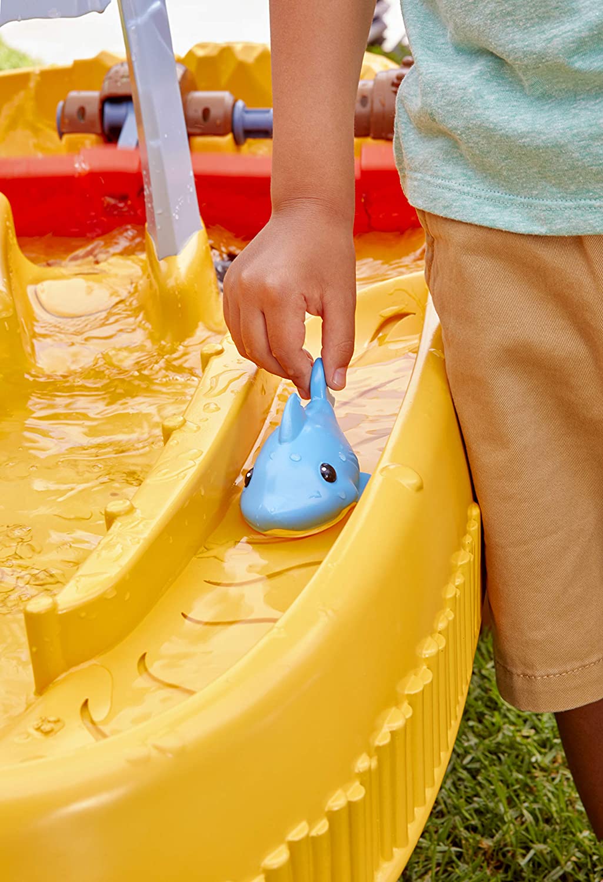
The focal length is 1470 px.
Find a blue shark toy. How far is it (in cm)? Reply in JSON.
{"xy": [303, 469], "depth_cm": 73.6}
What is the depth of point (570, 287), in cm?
67.7
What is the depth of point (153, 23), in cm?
110.1
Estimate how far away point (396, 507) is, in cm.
68.5
